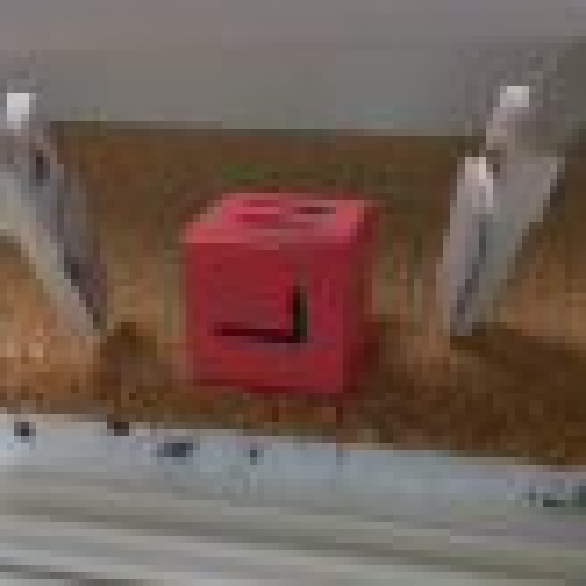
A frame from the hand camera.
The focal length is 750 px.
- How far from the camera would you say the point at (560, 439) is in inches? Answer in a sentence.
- I'd say 5.8 inches.
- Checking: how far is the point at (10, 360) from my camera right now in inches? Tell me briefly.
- Depth: 7.0 inches.
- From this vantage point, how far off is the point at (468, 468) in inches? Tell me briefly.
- Close to 5.9 inches.
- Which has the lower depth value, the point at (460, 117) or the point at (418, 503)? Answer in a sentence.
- The closer one is the point at (418, 503).
